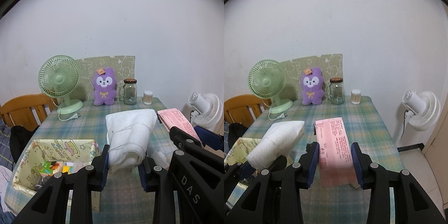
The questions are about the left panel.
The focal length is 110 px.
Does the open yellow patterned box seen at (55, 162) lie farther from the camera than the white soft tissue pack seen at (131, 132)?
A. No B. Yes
B

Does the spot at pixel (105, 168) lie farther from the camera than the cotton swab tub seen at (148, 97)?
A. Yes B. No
B

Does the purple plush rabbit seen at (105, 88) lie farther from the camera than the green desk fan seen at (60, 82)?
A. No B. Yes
B

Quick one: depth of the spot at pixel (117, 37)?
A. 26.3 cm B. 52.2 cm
B

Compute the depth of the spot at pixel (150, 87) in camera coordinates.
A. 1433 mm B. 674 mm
B

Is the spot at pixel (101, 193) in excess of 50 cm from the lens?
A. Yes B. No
B

